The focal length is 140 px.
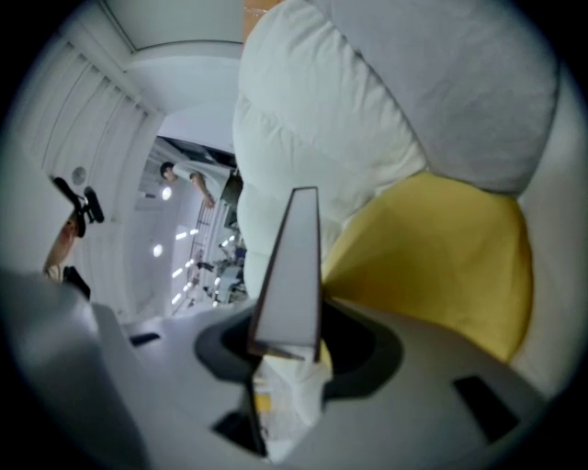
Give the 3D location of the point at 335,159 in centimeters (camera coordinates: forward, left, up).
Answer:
(21.4, -6.4, 12.1)

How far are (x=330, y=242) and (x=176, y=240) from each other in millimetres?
8142

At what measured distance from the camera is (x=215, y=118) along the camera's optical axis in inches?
57.73

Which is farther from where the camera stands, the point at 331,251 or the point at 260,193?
the point at 260,193

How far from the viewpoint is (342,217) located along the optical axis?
0.303 meters

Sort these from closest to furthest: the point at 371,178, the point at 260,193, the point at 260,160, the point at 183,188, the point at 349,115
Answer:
the point at 349,115
the point at 371,178
the point at 260,160
the point at 260,193
the point at 183,188

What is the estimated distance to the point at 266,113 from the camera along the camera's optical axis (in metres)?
0.202

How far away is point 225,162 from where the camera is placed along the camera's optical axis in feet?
15.658

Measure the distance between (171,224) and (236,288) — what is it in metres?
5.501

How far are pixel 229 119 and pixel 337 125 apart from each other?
83.50 inches

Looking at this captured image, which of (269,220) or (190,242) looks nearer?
(269,220)

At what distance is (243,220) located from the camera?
411 mm

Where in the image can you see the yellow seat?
(441, 247)

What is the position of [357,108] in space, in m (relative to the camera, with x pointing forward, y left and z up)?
(0.124, -0.071, 0.144)

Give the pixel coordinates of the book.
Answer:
(291, 266)

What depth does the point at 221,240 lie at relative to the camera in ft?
20.825

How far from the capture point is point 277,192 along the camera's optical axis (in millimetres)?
321

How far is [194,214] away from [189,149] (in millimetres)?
3175

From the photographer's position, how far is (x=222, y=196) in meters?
1.237
